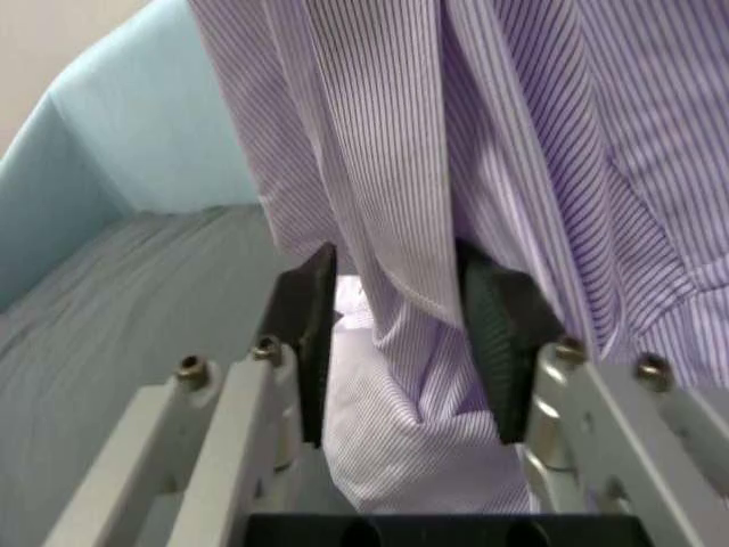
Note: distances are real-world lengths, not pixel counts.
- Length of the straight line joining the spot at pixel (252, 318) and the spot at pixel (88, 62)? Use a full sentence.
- As the crow flies, the spot at pixel (252, 318) to the spot at pixel (88, 62) is 845 mm.
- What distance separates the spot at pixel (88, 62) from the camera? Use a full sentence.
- Relative to the camera, the spot at pixel (88, 62) sits at a depth of 957 mm.
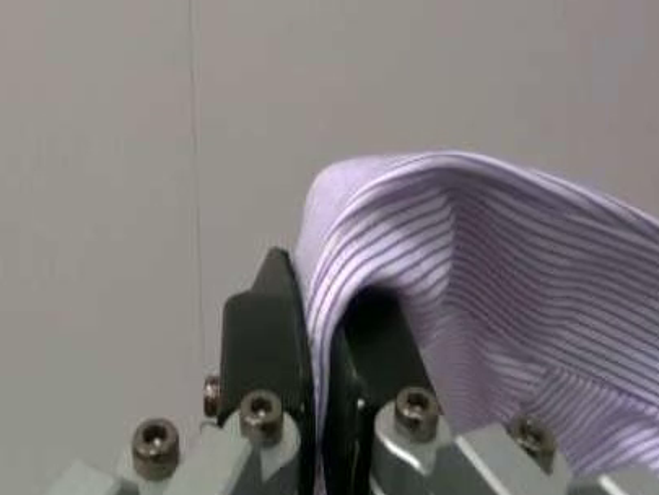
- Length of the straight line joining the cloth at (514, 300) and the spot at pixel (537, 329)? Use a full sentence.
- As the crow flies, the cloth at (514, 300) to the spot at pixel (537, 329) is 12 mm.
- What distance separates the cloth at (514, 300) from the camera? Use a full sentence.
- Relative to the camera, the cloth at (514, 300) sits at a depth of 146 mm.
